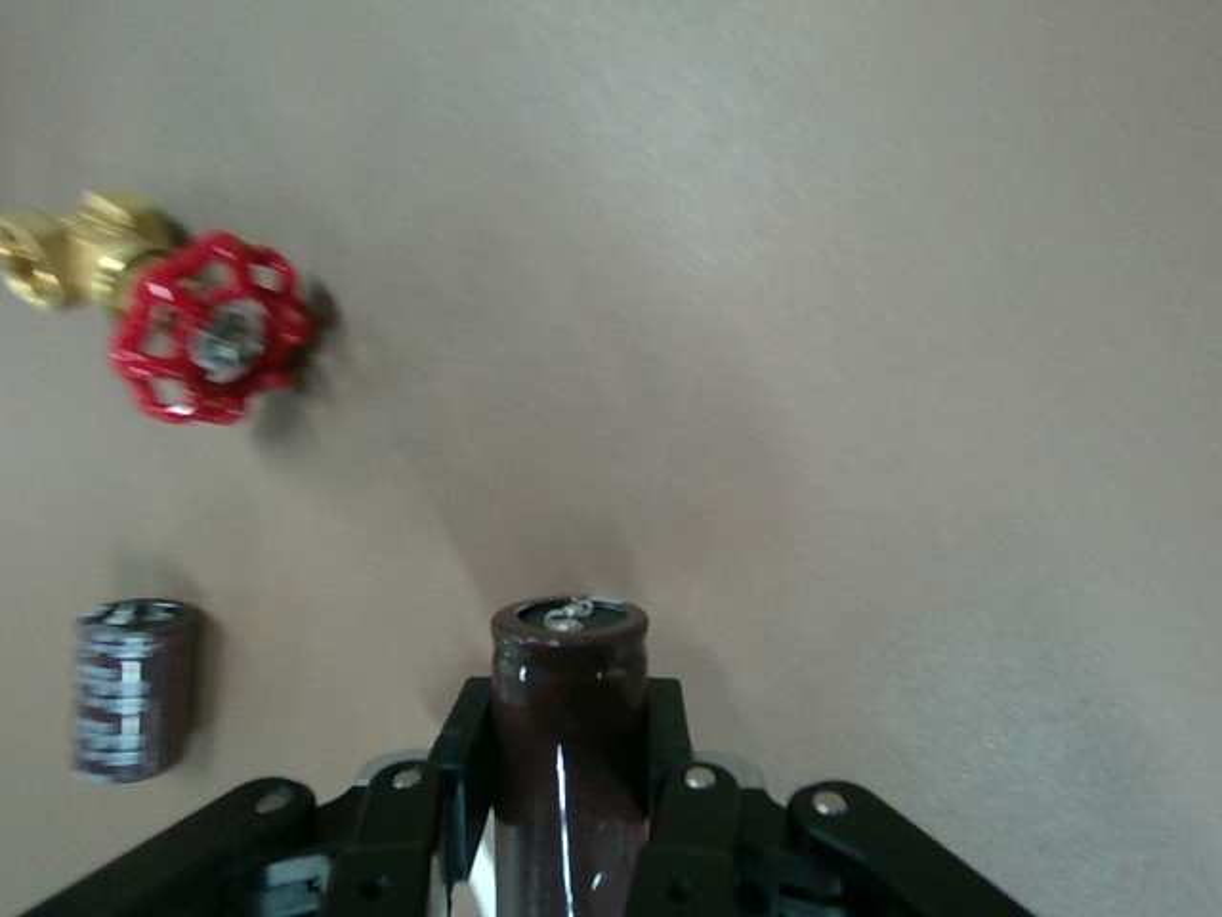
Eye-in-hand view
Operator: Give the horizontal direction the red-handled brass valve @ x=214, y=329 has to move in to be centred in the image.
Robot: Right
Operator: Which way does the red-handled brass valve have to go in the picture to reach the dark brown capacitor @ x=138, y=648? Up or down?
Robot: Down
